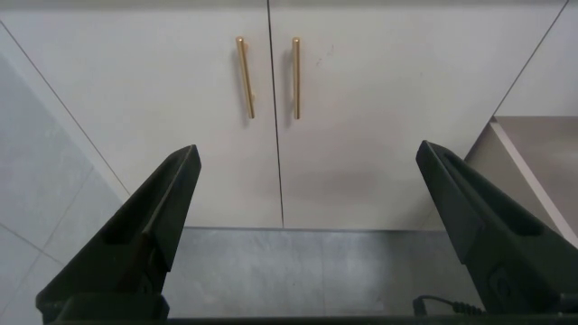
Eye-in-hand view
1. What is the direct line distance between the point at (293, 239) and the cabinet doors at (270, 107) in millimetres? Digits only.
615
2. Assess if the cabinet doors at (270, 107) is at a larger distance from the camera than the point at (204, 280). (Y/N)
N.
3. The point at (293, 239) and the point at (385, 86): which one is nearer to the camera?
point at (385, 86)
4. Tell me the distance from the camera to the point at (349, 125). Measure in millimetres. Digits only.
577
